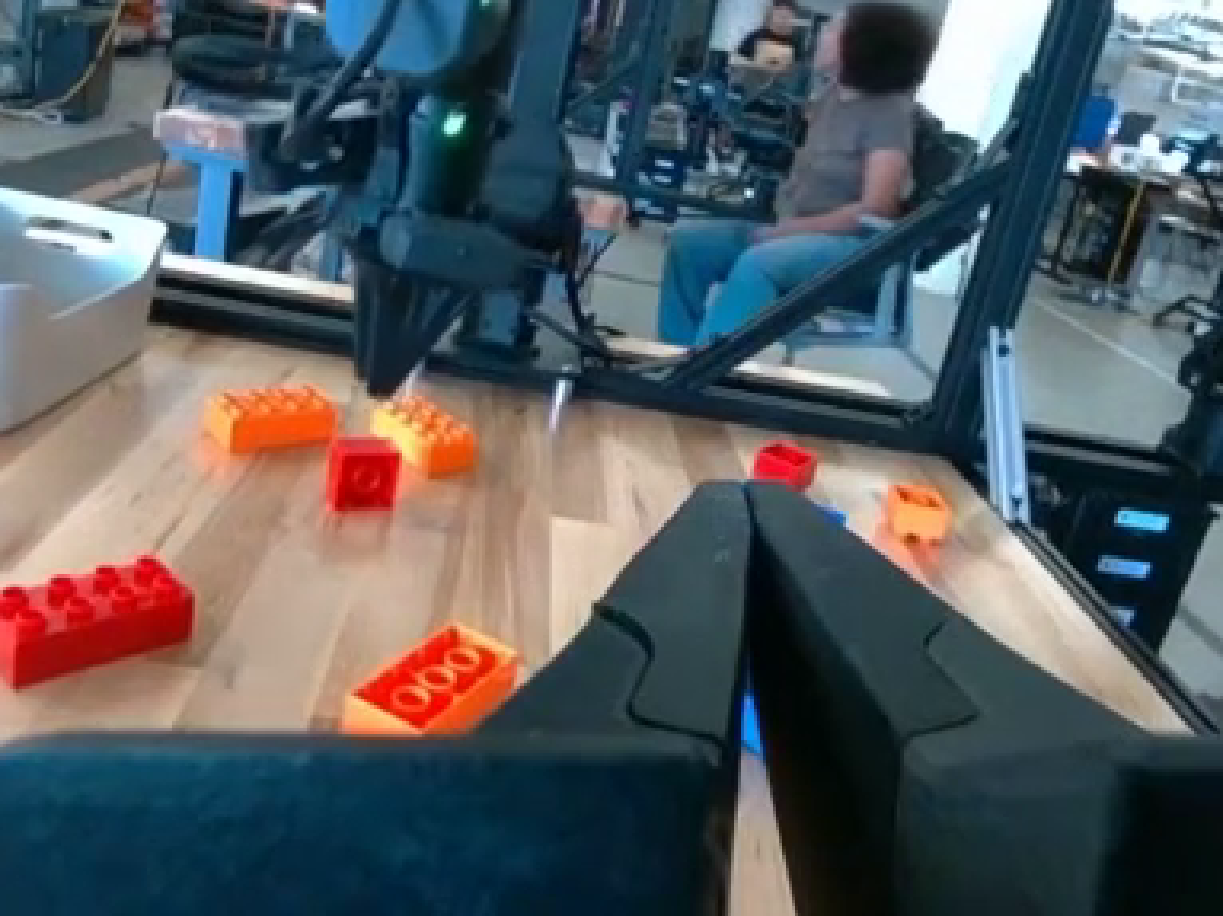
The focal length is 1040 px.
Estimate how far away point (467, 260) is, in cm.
48.3
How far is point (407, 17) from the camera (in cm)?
41.7
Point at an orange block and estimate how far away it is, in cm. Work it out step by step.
Position in the image: (257, 419)
Opposite edges: (205, 423), (333, 415)
Span in the image = sqrt((333 - 205)^2 + (423 - 415)^2) = 128 px
Physical span ≈ 6.8 cm
Depth = focal length * physical span / span in the image = 1040 * 6.8 / 128 = 55.2 cm
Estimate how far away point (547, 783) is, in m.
0.04
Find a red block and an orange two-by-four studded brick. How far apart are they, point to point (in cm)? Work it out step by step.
Red block: pixel (65, 627), depth ≈ 36.8 cm
Orange two-by-four studded brick: pixel (435, 442), depth ≈ 59.2 cm
Offset in the image plane ≈ 9.7 cm
Depth offset = 59.2 - 36.8 = 22.4 cm
Distance = sqrt(offset in the image plane^2 + depth offset^2) = sqrt(9.7^2 + 22.4^2) = 24.4 cm
